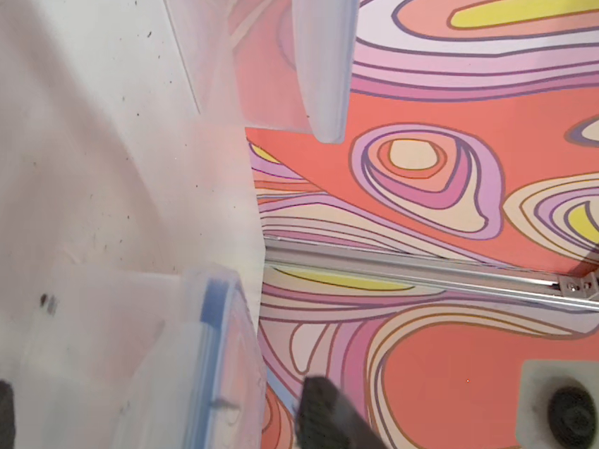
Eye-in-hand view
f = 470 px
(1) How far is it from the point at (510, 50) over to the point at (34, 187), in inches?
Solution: Roughly 17.0 in.
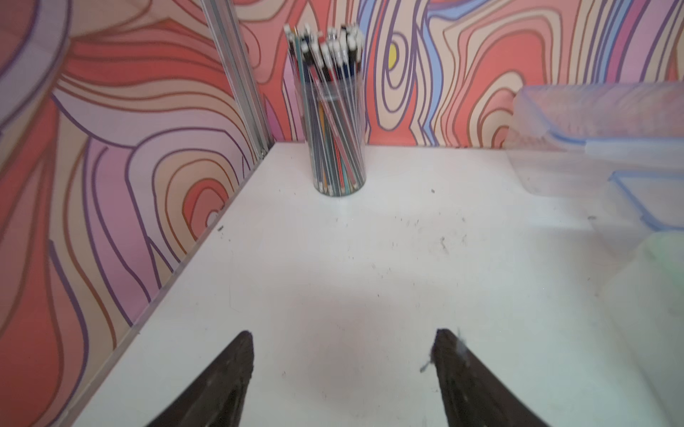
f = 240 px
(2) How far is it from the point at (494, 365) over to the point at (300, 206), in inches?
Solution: Roughly 10.7 in.
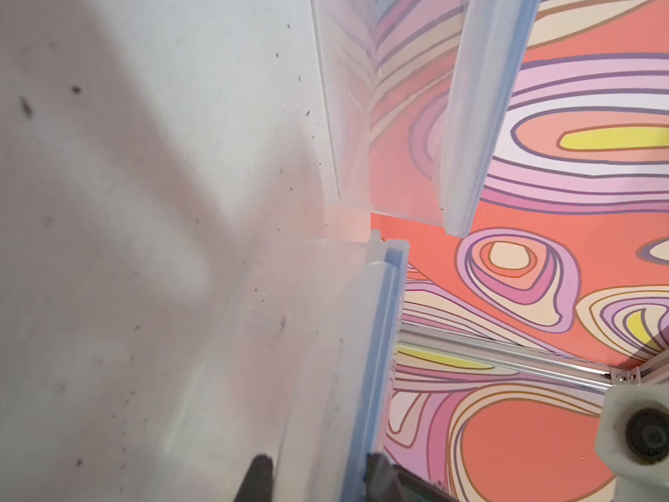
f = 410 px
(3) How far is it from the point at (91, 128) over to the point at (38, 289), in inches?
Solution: Roughly 1.1 in.
